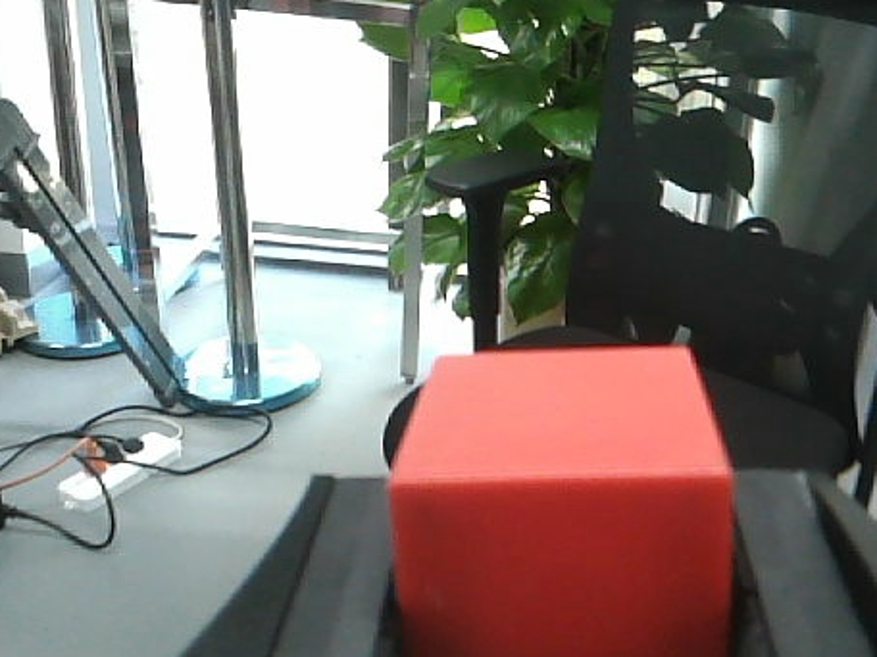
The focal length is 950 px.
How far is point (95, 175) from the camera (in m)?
2.155
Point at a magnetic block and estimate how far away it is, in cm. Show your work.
Location: (562, 481)
Opposite edges: (396, 555), (732, 548)
Size in the image = √((732 − 396)² + (555 − 548)²) = 336 px
Real size ≈ 3.1 cm
Depth = focal length × real size ÷ size in the image = 950 × 3.1 ÷ 336 = 8.8 cm
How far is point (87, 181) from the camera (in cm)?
209.1
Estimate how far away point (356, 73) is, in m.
2.445
